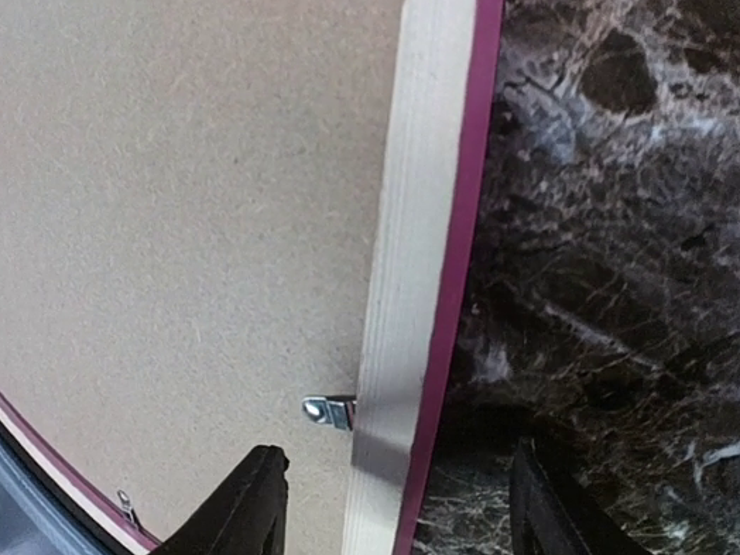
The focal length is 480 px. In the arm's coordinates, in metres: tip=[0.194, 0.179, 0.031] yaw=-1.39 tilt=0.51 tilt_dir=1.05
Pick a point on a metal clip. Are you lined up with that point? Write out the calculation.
Metal clip: at (326, 410)
Going straight down, the gripper lands at: (420, 440)
Gap right in the image ≈ -0.029 m
Gap up in the image ≈ -0.001 m
Image right, in the arm's axes = (cos(yaw), sin(yaw)) = (cos(-1.39), sin(-1.39)) = (0.180, -0.984)
Image up, in the arm's axes = (-sin(yaw), cos(yaw)) = (0.984, 0.180)
Move = gap right * image right + gap up * image up = -0.029 * (0.180, -0.984) + (-0.001) * (0.984, 0.180) = (-0.006, 0.028) m
Goal = tip + move = (0.194, 0.179) + (-0.006, 0.028) = (0.188, 0.207) m
Length of the move = sqrt((-0.006)^2 + 0.028^2) = 0.029 m
Lined up (within 0.02 m)? 0.029 >= 0.02, so no
